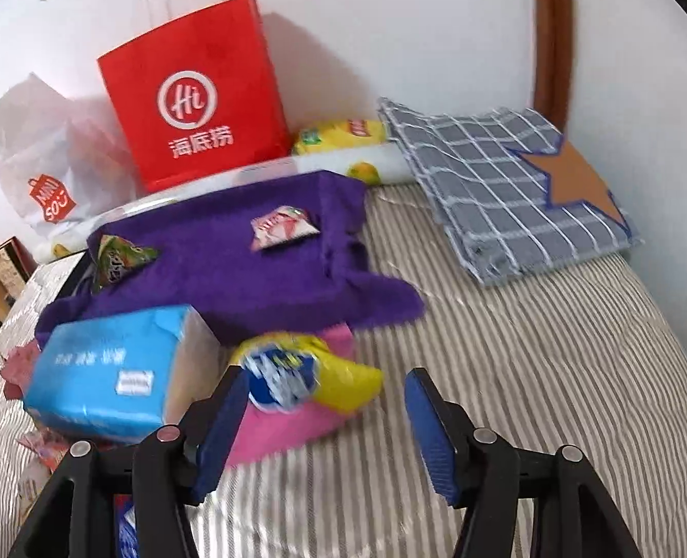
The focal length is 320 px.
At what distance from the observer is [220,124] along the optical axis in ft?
1.169

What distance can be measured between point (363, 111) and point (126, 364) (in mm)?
484

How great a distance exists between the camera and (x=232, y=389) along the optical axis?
0.091 m

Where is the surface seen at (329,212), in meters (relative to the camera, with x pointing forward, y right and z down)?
(0.291, -0.012, -0.062)

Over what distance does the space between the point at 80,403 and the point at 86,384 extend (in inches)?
0.54

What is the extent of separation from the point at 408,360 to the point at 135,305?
0.267m

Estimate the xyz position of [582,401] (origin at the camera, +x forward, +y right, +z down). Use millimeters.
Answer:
(162, 169, 83)

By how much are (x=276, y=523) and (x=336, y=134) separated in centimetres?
45.1

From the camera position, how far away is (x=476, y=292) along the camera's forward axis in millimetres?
247

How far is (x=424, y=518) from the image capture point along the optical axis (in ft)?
0.429

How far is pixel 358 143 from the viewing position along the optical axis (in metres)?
0.414

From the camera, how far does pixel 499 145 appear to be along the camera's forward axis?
362mm

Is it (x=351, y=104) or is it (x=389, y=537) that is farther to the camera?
(x=351, y=104)

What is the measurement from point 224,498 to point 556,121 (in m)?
0.685

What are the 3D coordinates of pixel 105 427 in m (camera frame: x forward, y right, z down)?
(0.135, -0.143, 0.089)

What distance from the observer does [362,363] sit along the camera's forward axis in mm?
211

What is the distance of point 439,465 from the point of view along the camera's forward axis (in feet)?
0.233

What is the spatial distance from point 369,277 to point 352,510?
0.502 ft

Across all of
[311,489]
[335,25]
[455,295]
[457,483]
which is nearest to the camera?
[457,483]

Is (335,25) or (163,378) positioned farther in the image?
(335,25)

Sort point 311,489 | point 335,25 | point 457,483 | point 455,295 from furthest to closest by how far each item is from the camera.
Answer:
point 335,25 → point 455,295 → point 311,489 → point 457,483

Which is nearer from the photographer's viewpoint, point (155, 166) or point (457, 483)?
point (457, 483)

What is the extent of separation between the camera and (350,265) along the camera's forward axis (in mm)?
233
